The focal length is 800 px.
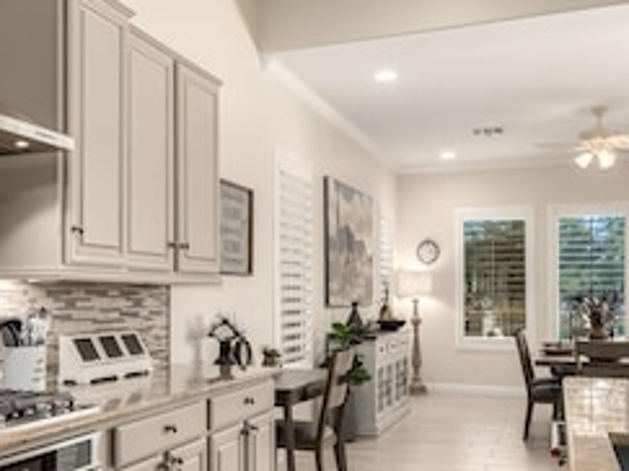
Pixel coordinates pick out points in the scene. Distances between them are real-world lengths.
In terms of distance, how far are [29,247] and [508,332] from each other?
7924 millimetres

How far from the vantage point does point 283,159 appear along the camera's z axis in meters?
5.85

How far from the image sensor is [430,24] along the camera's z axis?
16.5ft

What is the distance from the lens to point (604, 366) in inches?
256

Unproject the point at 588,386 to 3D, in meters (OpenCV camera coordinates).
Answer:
(0.88, 0.50, 2.73)

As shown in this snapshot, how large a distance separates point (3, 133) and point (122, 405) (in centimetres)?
92

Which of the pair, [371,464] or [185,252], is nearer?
[185,252]

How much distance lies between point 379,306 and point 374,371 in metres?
2.11

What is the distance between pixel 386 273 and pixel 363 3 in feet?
15.3

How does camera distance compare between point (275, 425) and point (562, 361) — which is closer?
point (275, 425)

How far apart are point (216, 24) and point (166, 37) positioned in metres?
0.65

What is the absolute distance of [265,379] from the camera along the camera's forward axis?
3.71 meters

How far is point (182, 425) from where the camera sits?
2.87 m

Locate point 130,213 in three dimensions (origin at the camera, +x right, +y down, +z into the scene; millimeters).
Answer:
(-718, -82, 3057)

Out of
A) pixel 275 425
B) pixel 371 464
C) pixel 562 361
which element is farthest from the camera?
pixel 562 361

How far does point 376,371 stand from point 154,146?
4.06 m

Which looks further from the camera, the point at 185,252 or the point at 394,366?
the point at 394,366

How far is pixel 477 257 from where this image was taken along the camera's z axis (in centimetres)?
998

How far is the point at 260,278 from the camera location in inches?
208

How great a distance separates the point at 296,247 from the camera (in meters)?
6.05

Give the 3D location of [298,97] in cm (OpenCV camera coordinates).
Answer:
(-15, -105, 633)

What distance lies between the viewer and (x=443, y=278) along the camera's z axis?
33.0ft

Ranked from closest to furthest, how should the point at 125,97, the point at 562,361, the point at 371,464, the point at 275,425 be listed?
the point at 125,97 → the point at 275,425 → the point at 371,464 → the point at 562,361
